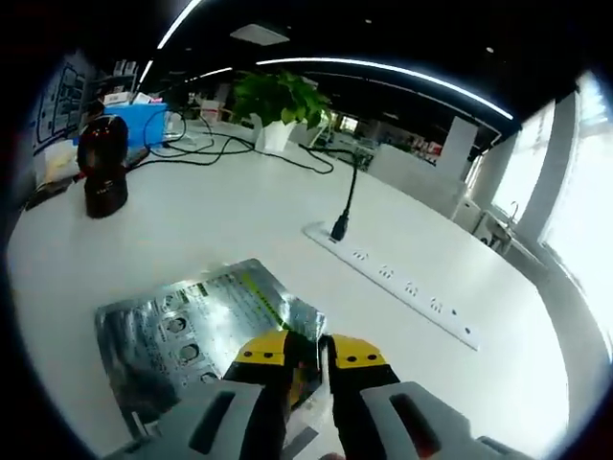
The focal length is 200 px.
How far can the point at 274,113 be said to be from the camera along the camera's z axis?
556 millimetres

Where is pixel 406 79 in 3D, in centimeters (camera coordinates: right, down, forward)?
(181.8, -322.3, 293.7)

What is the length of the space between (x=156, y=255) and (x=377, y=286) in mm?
246

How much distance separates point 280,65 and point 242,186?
5.52 meters

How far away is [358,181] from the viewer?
627 mm

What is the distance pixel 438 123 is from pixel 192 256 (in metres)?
5.47

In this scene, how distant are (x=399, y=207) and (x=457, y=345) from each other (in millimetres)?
423

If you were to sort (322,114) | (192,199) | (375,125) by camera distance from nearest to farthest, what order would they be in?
(192,199)
(322,114)
(375,125)

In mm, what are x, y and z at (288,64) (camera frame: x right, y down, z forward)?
(-740, -4331, 3728)

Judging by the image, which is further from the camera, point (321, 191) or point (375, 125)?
point (375, 125)

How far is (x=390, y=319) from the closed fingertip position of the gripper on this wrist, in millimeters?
89

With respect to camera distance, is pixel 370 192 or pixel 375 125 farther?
pixel 375 125

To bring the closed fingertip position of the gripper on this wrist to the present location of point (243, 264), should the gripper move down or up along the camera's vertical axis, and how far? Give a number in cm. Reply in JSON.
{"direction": "up", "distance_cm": 3.0}

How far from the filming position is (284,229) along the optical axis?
0.27 metres

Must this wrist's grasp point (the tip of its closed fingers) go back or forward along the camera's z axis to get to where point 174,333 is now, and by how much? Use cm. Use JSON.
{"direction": "back", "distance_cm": 3.2}

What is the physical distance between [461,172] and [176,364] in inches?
206.74

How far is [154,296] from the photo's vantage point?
0.358 feet

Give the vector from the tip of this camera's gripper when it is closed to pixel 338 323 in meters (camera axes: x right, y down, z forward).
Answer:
(0.007, 0.022, 0.040)

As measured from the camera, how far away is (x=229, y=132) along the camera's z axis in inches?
32.93

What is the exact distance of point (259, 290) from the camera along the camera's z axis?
0.15m

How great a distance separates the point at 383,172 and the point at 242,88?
0.66 m

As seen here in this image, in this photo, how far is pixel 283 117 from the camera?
0.55 meters

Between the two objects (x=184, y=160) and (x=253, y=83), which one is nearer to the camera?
(x=184, y=160)

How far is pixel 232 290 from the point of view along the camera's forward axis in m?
0.14

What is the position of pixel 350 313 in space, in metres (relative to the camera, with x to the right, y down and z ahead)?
(0.030, 0.074, 0.180)

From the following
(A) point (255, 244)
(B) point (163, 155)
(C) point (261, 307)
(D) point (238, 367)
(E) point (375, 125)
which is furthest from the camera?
(E) point (375, 125)

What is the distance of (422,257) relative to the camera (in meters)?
0.32
